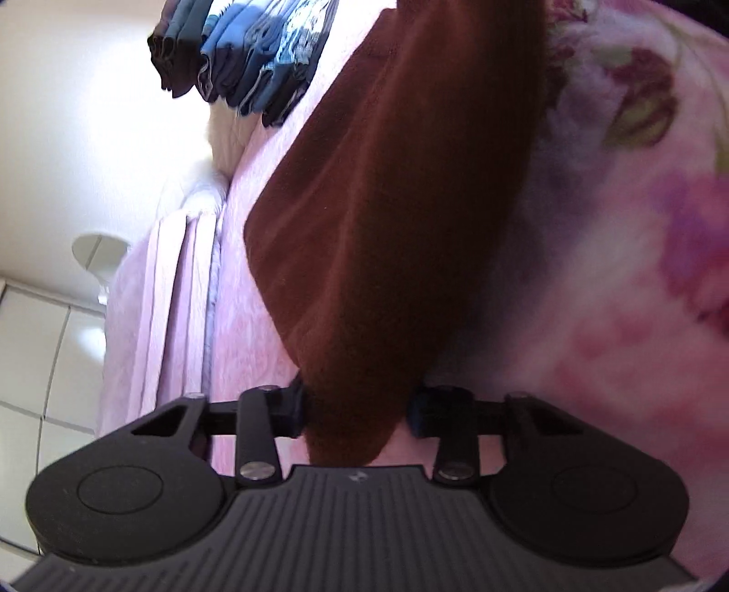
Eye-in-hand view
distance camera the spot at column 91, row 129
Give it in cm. 115 centimetres.
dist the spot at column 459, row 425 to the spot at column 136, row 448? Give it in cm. 8 centimetres.
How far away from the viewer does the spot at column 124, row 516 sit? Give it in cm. 4 centimetres.
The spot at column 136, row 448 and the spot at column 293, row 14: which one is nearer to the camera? The spot at column 136, row 448.
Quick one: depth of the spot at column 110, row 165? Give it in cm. 136 centimetres.
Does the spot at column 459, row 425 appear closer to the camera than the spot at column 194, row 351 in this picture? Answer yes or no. Yes.
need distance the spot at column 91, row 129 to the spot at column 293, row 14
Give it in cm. 138 centimetres.
